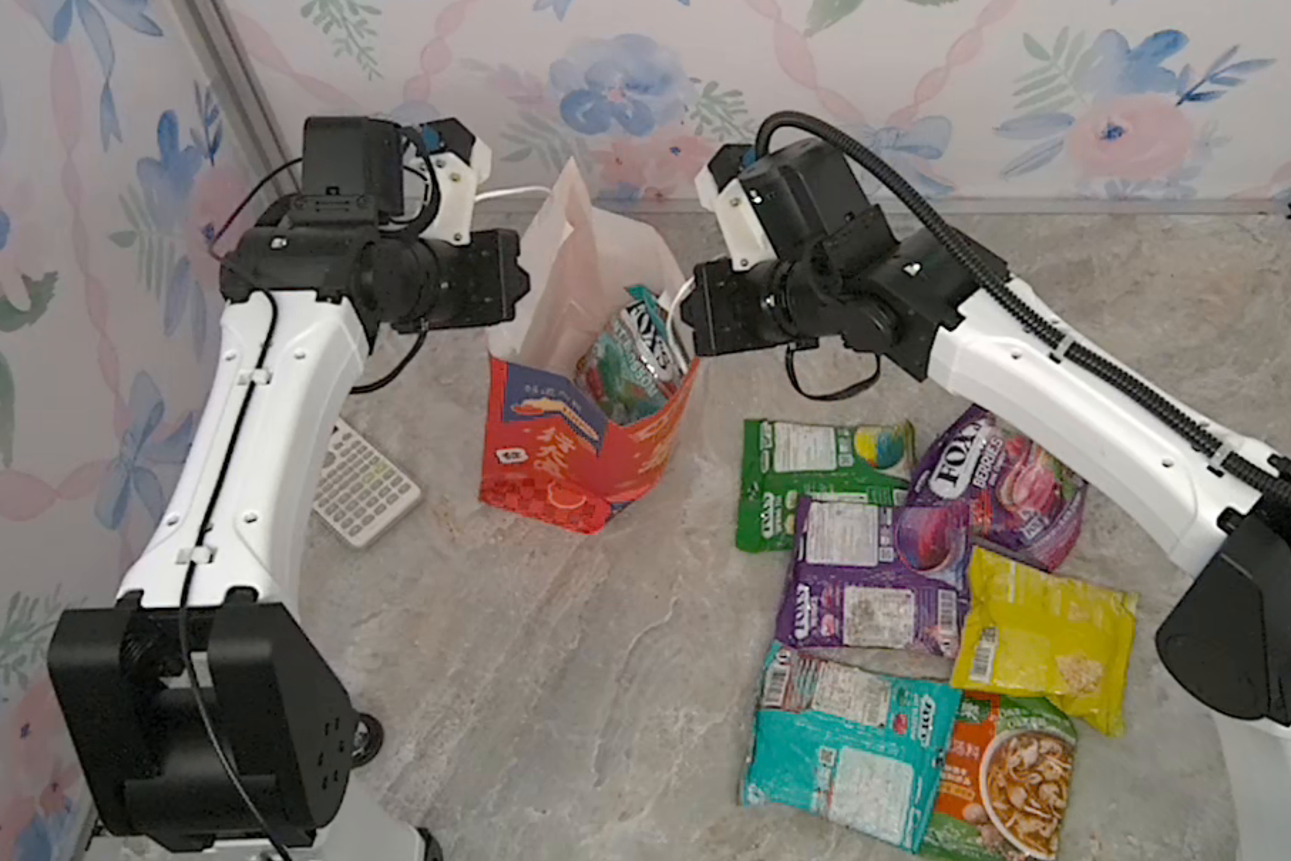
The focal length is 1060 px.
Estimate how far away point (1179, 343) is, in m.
1.114
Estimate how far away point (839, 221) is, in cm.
64.2
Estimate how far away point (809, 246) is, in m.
0.657
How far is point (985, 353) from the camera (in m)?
0.576
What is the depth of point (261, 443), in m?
0.498
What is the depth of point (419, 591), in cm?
93.8
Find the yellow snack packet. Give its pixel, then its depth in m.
(1019, 616), 0.885 m
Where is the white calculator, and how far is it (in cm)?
(363, 491), 98.0 cm
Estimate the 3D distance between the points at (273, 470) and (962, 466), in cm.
64.3
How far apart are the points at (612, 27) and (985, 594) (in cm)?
66.6
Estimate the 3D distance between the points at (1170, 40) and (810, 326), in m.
0.646
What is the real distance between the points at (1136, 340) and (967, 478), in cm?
28.7
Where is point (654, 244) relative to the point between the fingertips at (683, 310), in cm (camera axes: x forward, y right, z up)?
1.4, -2.5, 5.4
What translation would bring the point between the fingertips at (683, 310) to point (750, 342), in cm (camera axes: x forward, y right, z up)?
-8.9, 5.2, -2.3
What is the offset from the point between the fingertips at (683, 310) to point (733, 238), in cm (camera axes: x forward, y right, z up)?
-8.7, 4.0, 5.1
